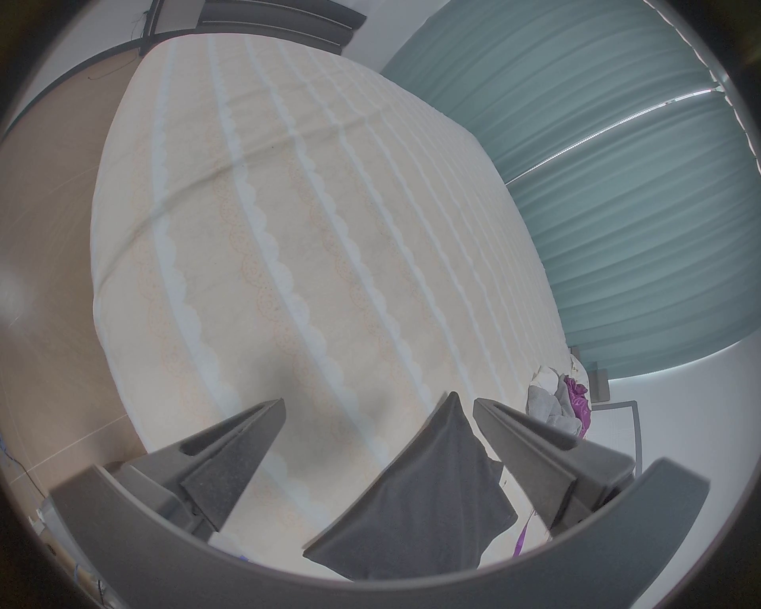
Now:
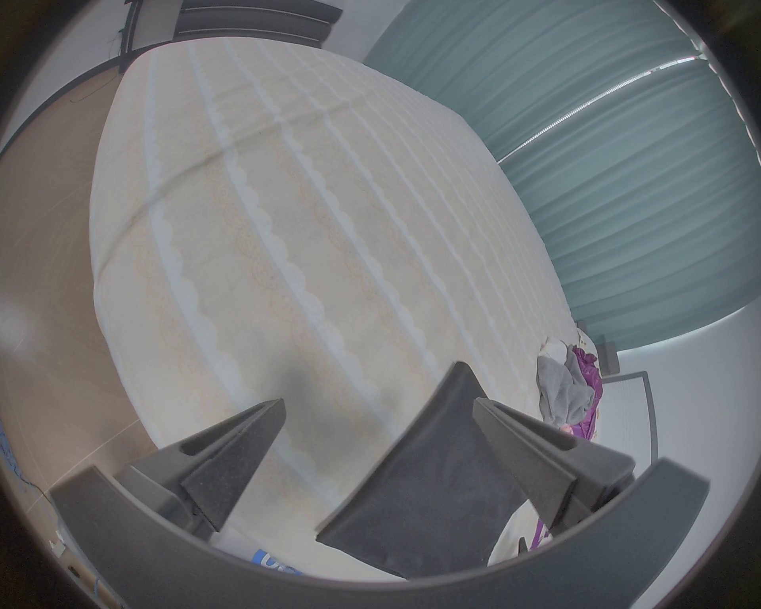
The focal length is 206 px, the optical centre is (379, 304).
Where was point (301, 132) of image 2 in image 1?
[315, 149]
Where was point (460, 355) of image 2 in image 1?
[454, 387]
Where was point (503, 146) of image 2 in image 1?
[512, 168]
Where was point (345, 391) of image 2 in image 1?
[341, 424]
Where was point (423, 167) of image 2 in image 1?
[433, 191]
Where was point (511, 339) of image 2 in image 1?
[504, 369]
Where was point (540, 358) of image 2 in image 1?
[531, 388]
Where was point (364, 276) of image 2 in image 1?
[367, 309]
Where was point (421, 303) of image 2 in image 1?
[420, 337]
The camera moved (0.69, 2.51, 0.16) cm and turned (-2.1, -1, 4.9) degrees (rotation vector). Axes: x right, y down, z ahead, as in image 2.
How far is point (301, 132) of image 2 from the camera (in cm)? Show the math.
Match in image 1: (315, 149)
Lens distortion: too large to triangulate
Depth ≈ 20.0 cm
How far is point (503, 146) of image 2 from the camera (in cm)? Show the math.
Match in image 1: (512, 168)
Lens distortion: too large to triangulate
Depth ≈ 102.6 cm
